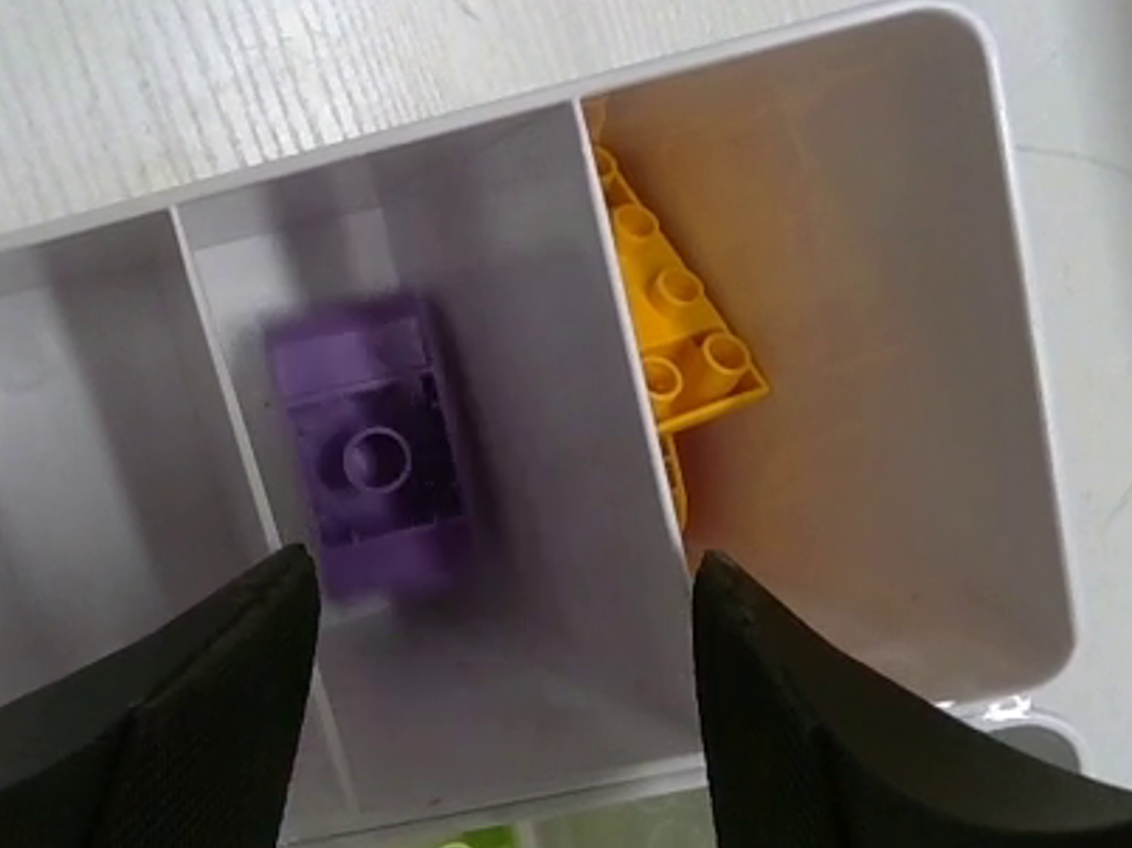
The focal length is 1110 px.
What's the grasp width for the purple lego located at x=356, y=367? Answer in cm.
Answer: 3
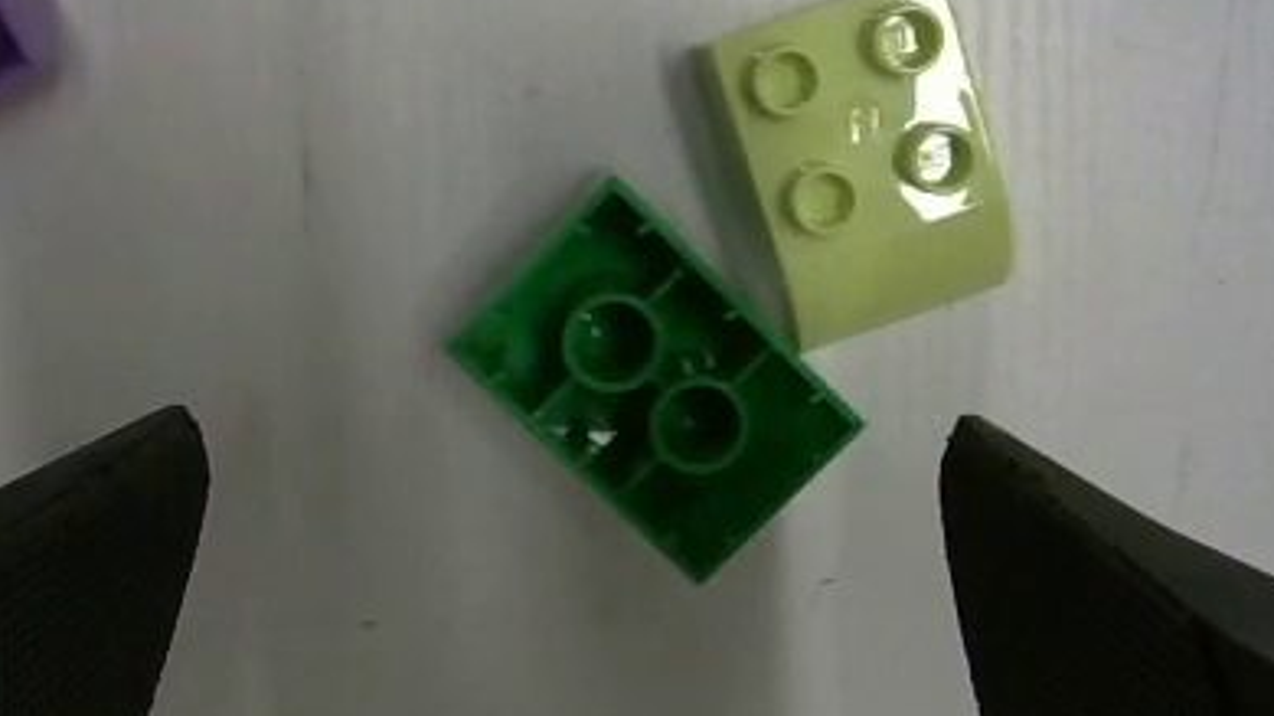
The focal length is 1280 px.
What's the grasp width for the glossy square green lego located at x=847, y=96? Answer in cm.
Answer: 3
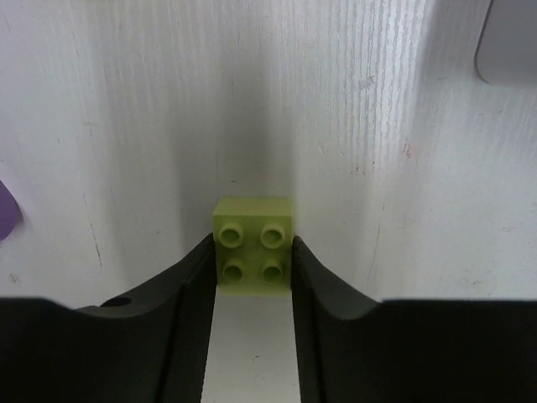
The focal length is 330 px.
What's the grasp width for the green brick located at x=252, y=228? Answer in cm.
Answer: 3
